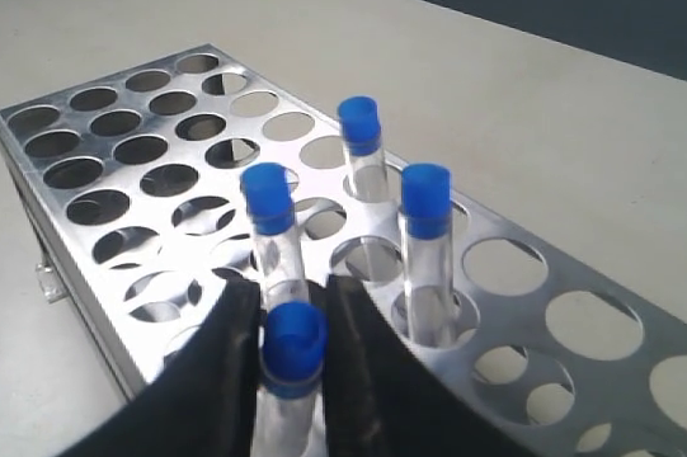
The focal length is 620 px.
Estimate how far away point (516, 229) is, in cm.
18.2
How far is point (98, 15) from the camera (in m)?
0.625
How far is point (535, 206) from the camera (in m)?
0.323
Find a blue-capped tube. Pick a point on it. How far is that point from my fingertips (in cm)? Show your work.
Where the fingertips would meet: at (294, 321), depth ≈ 12.0 cm
Blue-capped tube: at (427, 182), depth ≈ 14.4 cm
Ahead = object depth − fingertip depth = 14.4 − 12.0 = 2.4 cm
Right of the fingertips ≈ 3.1 cm
Down from the fingertips ≈ -2.6 cm
Straight-line distance = √(ahead² + right² + down²) = √(2.4² + 3.1² + (-2.6)²) = 4.7 cm
